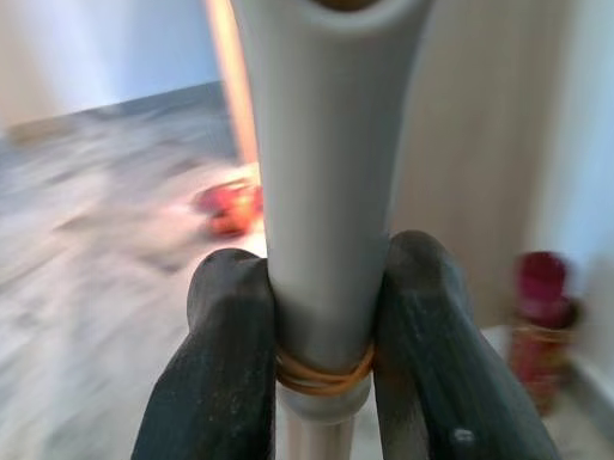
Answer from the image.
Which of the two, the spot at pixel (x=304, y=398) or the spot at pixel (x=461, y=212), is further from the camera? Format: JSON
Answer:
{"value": "spot at pixel (x=461, y=212)"}
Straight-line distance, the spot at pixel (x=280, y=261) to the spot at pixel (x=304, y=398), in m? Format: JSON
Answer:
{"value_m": 0.031}
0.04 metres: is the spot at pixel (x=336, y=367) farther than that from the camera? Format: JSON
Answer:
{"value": true}
